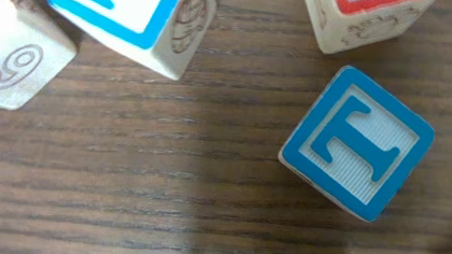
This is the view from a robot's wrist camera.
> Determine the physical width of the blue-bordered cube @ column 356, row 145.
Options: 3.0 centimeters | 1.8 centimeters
3.0 centimeters
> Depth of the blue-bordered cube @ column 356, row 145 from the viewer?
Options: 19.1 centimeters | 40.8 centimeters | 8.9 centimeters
8.9 centimeters
